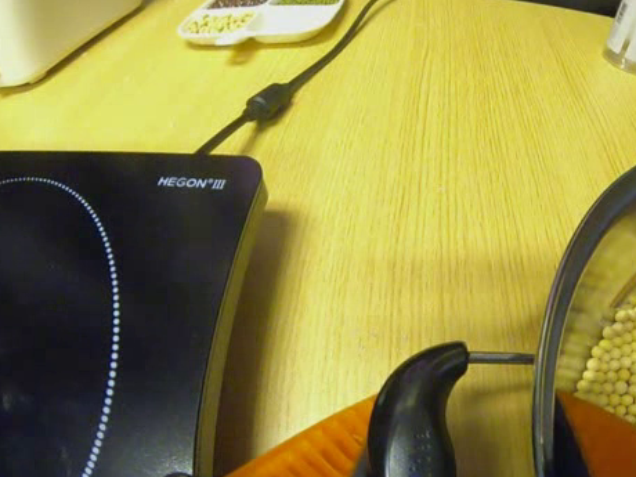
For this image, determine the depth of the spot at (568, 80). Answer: Around 285 millimetres
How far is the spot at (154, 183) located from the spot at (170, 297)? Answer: Around 59 millimetres
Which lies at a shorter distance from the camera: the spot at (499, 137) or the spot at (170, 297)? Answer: The spot at (170, 297)
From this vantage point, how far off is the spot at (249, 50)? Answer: Around 335 millimetres
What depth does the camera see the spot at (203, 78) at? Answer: Around 313 millimetres
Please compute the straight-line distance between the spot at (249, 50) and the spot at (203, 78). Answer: Around 52 millimetres
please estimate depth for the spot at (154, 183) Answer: Around 172 millimetres
